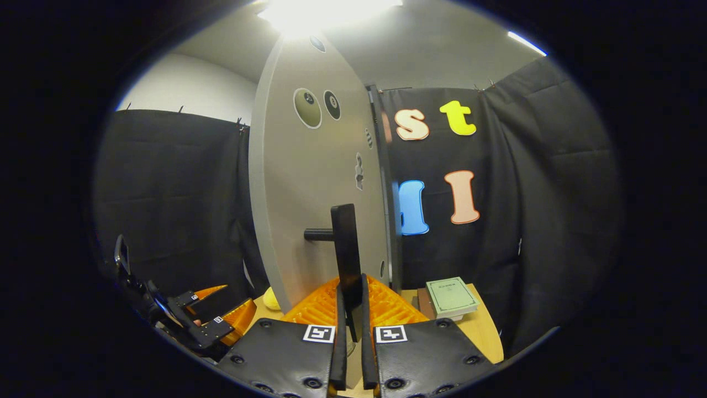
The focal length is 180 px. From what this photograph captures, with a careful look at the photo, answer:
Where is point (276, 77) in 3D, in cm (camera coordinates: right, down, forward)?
(-6.4, -11.7, 9.8)

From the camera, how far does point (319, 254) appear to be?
0.143 metres

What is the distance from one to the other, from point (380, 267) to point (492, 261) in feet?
2.537

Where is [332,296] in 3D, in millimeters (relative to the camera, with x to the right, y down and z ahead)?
(-15, 74, 107)

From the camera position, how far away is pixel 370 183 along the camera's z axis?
1.012 feet

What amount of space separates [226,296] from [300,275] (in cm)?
128.1

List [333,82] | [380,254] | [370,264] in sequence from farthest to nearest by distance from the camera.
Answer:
[380,254] > [370,264] > [333,82]

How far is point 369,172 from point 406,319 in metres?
0.268

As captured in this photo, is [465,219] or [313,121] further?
[465,219]

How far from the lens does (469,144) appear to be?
2.304 ft

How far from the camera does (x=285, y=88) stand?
4.41 inches

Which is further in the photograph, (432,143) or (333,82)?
(432,143)

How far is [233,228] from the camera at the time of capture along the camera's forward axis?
3.011ft

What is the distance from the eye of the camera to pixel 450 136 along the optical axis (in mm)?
739

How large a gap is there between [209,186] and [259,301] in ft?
2.858

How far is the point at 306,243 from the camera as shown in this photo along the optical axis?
0.130 meters

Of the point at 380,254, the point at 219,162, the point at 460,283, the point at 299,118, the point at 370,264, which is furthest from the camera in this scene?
the point at 219,162

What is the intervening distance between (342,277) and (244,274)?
47.10 inches

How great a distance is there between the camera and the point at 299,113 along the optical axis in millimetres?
132

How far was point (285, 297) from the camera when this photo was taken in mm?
99

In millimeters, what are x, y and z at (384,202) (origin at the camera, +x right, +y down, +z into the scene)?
(67, -1, 397)

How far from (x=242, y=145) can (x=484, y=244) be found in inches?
61.58

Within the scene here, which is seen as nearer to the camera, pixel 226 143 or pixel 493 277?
pixel 493 277
